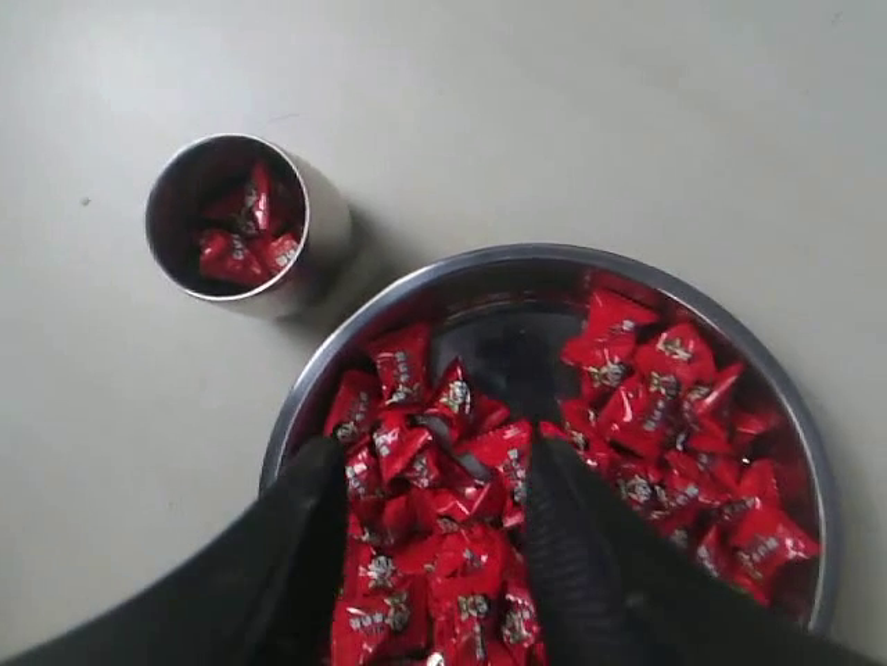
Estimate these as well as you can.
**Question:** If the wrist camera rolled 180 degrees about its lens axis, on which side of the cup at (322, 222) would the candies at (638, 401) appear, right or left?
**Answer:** Left.

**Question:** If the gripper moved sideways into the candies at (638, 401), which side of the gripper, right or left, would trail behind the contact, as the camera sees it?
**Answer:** Left.

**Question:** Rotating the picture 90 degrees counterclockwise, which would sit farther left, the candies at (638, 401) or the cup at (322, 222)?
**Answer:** The cup.

